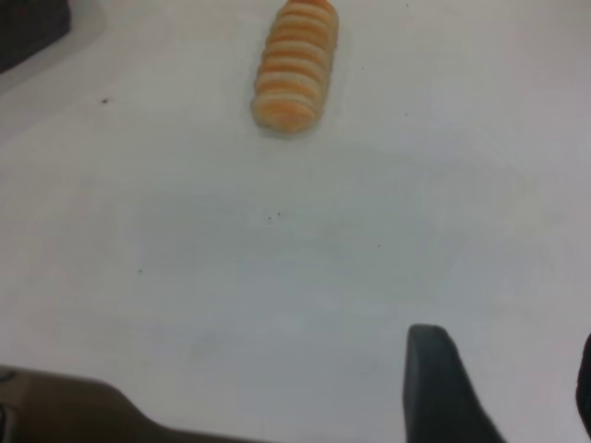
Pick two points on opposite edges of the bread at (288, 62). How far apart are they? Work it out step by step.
Real size: about 6.3 cm
Opposite edges: (261, 57), (330, 71)
Size in pixels = sqrt((330 - 261)^2 + (71 - 57)^2) = 70 px
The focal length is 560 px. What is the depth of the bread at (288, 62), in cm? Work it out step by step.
Distance = focal length * real size / size in pixels = 560 * 6.3 / 70 = 50.4 cm
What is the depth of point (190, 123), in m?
0.508
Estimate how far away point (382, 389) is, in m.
0.409
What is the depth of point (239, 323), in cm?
42.7
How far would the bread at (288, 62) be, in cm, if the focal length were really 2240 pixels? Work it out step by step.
Distance = focal length * real size / size in pixels = 2240 * 6.3 / 70 = 201.6 cm
